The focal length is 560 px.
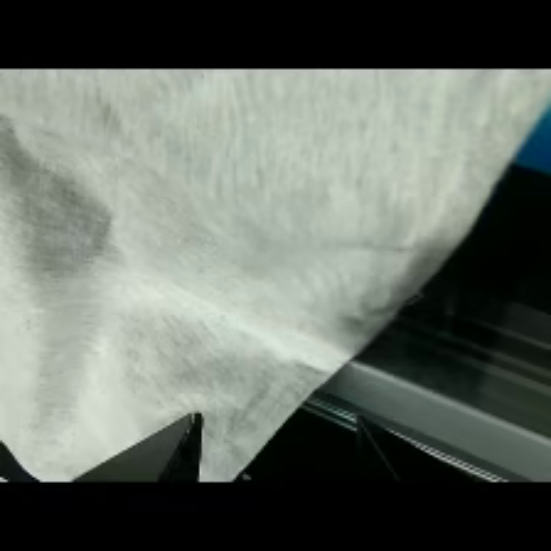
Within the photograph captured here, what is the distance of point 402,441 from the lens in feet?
0.547

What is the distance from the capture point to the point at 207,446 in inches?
10.58

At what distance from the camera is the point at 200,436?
191mm
